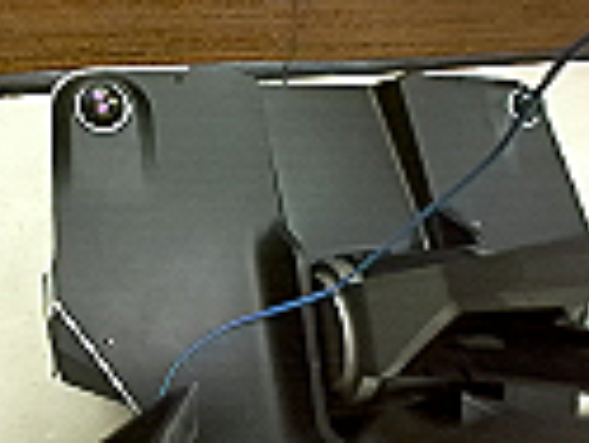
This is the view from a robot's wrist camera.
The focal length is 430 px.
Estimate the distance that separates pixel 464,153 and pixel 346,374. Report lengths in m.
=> 0.35m.
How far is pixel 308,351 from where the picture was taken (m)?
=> 0.38m.
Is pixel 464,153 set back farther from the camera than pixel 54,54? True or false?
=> False.
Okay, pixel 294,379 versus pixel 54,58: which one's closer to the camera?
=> Pixel 294,379.
